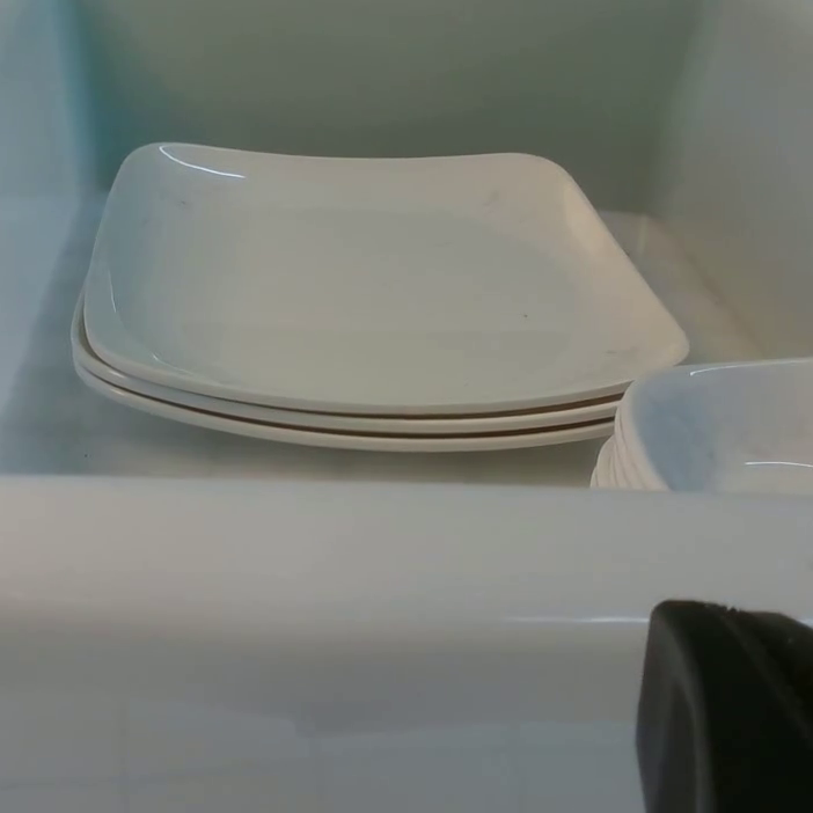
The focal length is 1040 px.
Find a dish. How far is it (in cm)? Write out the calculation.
Location: (387, 287)
Endpoints: (88, 274), (651, 290)
Apparent size = √((651 - 88)² + (290 - 274)²) = 563 px
Real size ≈ 24.9 cm
Distance = focal length · real size / apparent size = 1040 · 24.9 / 563 = 46.0 cm
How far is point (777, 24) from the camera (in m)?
0.484
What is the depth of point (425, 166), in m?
0.584
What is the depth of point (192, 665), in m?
0.135
